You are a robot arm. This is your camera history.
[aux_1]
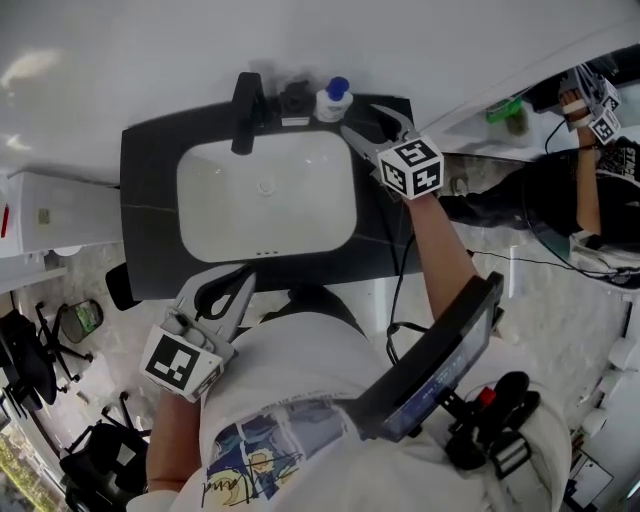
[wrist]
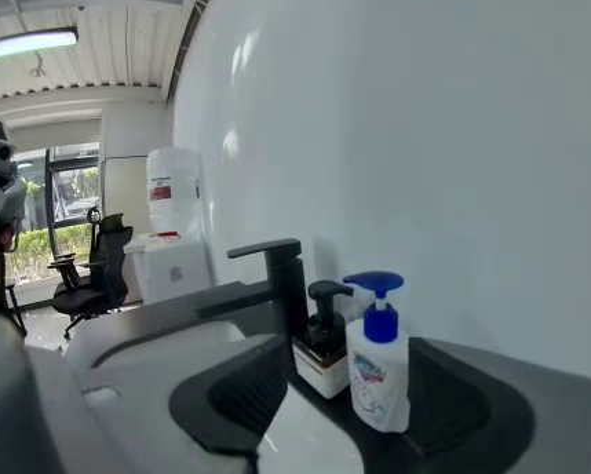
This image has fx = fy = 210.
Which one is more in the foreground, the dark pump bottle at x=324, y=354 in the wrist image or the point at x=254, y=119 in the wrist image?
the dark pump bottle at x=324, y=354 in the wrist image
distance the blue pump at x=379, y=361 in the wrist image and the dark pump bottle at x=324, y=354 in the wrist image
About 0.081 meters apart.
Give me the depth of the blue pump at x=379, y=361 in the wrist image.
Its depth is about 0.144 meters.
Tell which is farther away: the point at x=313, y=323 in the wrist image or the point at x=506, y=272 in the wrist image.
The point at x=313, y=323 in the wrist image is the more distant one.
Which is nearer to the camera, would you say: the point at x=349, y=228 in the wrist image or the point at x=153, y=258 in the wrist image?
The point at x=349, y=228 in the wrist image is nearer.
